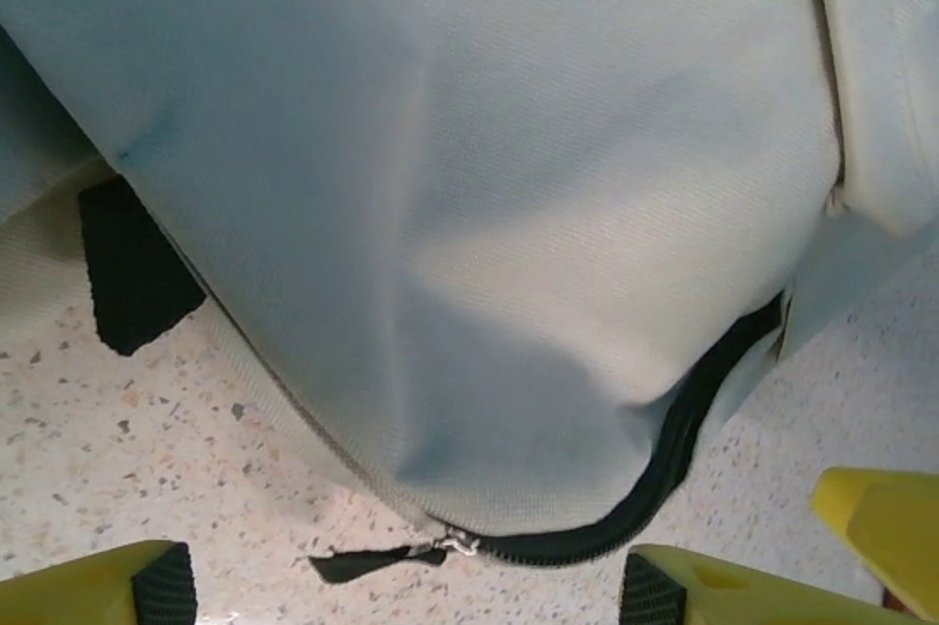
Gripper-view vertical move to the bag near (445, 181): Up
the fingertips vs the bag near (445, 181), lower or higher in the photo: Lower
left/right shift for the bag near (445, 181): Right by 0.8 cm
